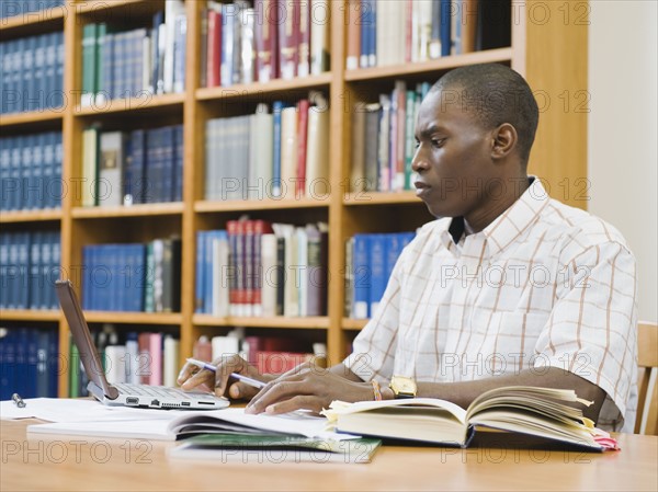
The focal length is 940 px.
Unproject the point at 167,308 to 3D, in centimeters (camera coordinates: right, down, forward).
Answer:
(-52, 20, 299)

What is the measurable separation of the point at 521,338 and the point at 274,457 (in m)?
0.77

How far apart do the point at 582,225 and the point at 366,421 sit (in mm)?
750

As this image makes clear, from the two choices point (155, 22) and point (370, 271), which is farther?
point (155, 22)

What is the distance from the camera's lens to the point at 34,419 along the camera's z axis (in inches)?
51.7

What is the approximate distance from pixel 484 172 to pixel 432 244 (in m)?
0.20

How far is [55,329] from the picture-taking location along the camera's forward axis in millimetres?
3516

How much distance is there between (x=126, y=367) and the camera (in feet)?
10.2

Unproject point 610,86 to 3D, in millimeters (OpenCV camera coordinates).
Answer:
(750, -427, 2502)

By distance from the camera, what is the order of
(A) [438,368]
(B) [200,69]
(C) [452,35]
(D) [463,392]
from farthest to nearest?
(B) [200,69] → (C) [452,35] → (A) [438,368] → (D) [463,392]

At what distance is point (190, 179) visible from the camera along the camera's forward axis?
2.94m

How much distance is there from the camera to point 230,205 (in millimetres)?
2848

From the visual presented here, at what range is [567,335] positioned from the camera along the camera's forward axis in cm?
149

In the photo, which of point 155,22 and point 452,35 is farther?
point 155,22

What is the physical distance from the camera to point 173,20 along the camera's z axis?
3000 millimetres

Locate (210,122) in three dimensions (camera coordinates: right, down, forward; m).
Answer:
(-0.38, -0.39, 2.96)

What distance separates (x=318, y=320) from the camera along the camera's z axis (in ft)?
8.71

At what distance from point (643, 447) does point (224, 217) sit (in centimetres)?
208

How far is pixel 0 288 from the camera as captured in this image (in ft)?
11.3

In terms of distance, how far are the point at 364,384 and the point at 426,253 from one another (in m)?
0.65

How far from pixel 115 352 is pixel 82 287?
0.28 metres

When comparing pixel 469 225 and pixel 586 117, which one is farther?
pixel 586 117

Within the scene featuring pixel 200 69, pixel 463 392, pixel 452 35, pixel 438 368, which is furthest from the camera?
pixel 200 69
